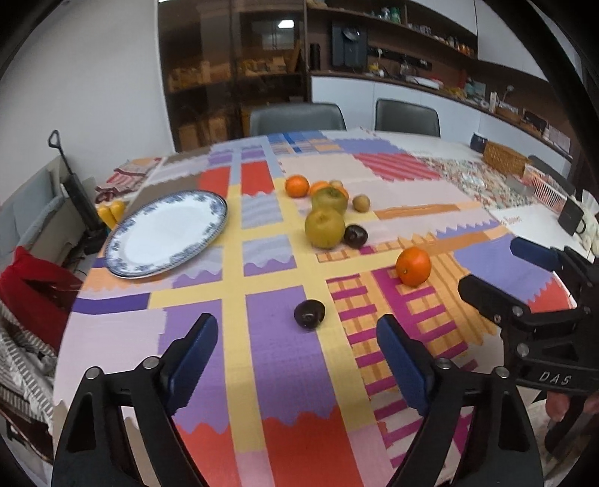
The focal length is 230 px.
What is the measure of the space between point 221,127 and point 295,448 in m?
1.537

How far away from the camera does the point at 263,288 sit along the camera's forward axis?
0.240 meters

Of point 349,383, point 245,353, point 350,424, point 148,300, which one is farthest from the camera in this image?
point 148,300

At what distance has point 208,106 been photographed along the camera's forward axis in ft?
3.790

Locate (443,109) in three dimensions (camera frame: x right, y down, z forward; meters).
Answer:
(1.080, -1.071, 1.188)

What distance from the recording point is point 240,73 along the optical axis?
0.986m

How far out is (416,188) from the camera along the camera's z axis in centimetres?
40.8

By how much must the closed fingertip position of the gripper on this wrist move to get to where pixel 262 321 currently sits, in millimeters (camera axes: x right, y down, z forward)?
(-32, 28, 80)

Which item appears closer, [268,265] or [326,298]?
[326,298]

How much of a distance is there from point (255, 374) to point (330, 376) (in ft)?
0.205

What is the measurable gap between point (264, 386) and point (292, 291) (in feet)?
0.334

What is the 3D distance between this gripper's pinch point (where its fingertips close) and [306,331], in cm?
8.0

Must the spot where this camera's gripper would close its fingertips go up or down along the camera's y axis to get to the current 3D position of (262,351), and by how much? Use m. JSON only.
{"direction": "down", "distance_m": 0.050}

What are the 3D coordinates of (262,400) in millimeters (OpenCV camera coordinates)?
(-28, 116, 156)

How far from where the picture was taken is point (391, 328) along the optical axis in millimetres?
94

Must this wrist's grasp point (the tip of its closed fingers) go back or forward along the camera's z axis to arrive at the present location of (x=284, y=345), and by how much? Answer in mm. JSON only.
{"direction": "forward", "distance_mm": 61}

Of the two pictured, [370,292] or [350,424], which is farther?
[370,292]

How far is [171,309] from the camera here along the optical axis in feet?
0.719

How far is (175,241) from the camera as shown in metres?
0.297

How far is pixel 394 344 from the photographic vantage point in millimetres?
87

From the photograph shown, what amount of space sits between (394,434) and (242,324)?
0.552 ft

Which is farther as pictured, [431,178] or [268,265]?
[431,178]

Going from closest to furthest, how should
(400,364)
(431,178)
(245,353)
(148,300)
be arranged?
(400,364)
(245,353)
(148,300)
(431,178)

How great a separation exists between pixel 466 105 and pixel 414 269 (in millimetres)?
1982

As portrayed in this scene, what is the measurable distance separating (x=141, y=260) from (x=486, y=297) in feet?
1.214

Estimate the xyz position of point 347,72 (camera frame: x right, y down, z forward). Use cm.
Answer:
(36.9, -134.2, 127.0)

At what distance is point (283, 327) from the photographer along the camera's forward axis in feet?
0.676
